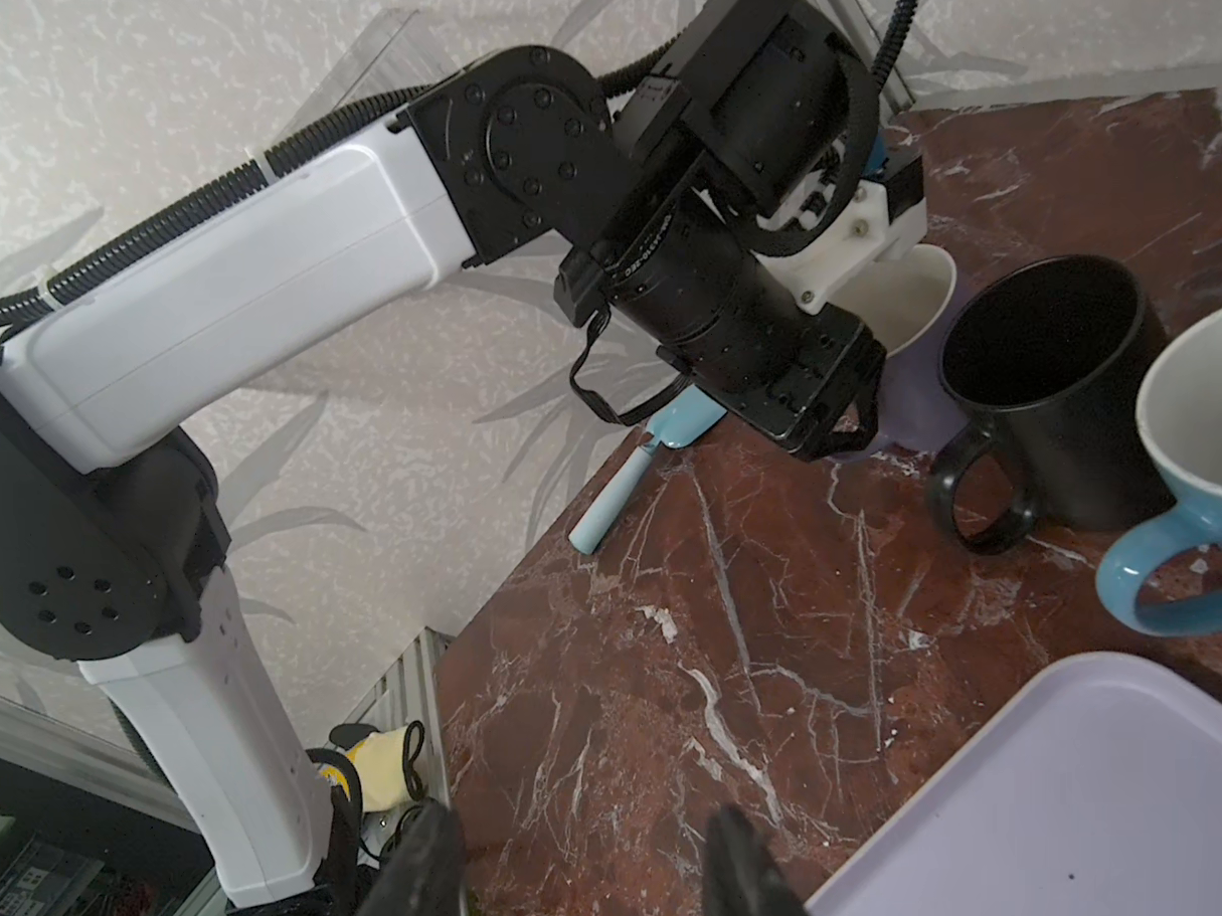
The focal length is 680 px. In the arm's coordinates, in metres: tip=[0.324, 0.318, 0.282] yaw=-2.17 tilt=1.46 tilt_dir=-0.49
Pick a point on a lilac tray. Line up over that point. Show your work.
Lilac tray: pixel (1129, 880)
Spot straight below the gripper: below the image
Offset right in the image: about 0.036 m
Offset up in the image: about 0.067 m
Image right, in the arm's axes = (cos(yaw), sin(yaw)) = (cos(-2.17), sin(-2.17)) = (-0.564, -0.826)
Image up, in the arm's axes = (-sin(yaw), cos(yaw)) = (0.826, -0.564)
Move = offset right * image right + offset up * image up = 0.036 * (-0.564, -0.826) + 0.067 * (0.826, -0.564) = (0.035, -0.068) m
New position = tip + move = (0.324, 0.318) + (0.035, -0.068) = (0.359, 0.250) m
Length of the move = sqrt(0.035^2 + (-0.068)^2) = 0.076 m
Lined up to begin with (within 0.02 m)? 0.076 >= 0.02, so no
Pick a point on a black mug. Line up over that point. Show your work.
Black mug: pixel (1055, 339)
Spot straight below the gripper: below the image
Offset right in the image: about 0.139 m
Offset up in the image: about 0.255 m
Image right, in the arm's axes = (cos(yaw), sin(yaw)) = (cos(-2.17), sin(-2.17)) = (-0.564, -0.826)
Image up, in the arm's axes = (-sin(yaw), cos(yaw)) = (0.826, -0.564)
Move = offset right * image right + offset up * image up = 0.139 * (-0.564, -0.826) + 0.255 * (0.826, -0.564) = (0.132, -0.259) m
New position = tip + move = (0.324, 0.318) + (0.132, -0.259) = (0.456, 0.059) m
Length of the move = sqrt(0.132^2 + (-0.259)^2) = 0.291 m
Lined up to begin with (within 0.02 m)? 0.291 >= 0.02, so no
